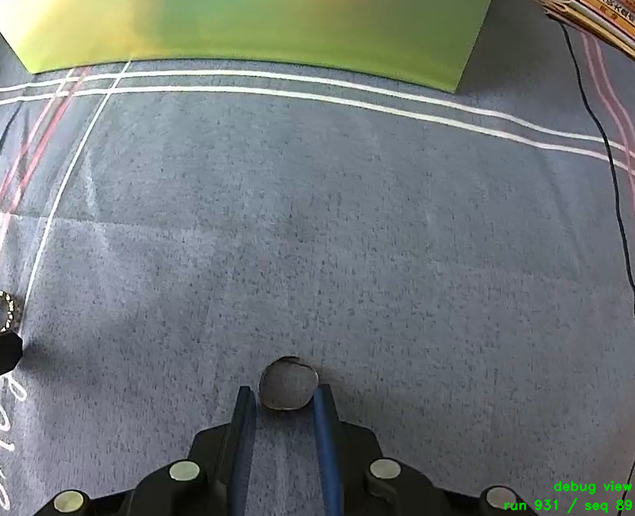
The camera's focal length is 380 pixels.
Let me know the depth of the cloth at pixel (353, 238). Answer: Relative to the camera, the cloth at pixel (353, 238) sits at a depth of 150 millimetres.
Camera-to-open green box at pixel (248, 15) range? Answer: The distance between the lens and the open green box at pixel (248, 15) is 157 millimetres.
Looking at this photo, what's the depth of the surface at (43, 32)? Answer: Judging by eye, the surface at (43, 32) is 157 millimetres from the camera.
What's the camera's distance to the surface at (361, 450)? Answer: The surface at (361, 450) sits 85 millimetres from the camera.
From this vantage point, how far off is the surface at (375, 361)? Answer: The range from the camera to the surface at (375, 361) is 132 millimetres.
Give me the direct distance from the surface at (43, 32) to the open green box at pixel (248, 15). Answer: distance from the surface at (43, 32) to the open green box at pixel (248, 15) is roughly 130 millimetres
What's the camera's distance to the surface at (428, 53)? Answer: Measured from the camera, the surface at (428, 53) is 163 millimetres away.
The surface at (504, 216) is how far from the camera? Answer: Measured from the camera, the surface at (504, 216) is 157 millimetres away.
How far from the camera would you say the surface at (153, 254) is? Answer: From where the picture was taken, the surface at (153, 254) is about 144 millimetres away.
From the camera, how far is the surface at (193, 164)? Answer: The distance between the lens and the surface at (193, 164) is 161 millimetres.
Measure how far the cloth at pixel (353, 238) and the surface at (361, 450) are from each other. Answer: The estimated distance from the surface at (361, 450) to the cloth at pixel (353, 238) is 84 millimetres.
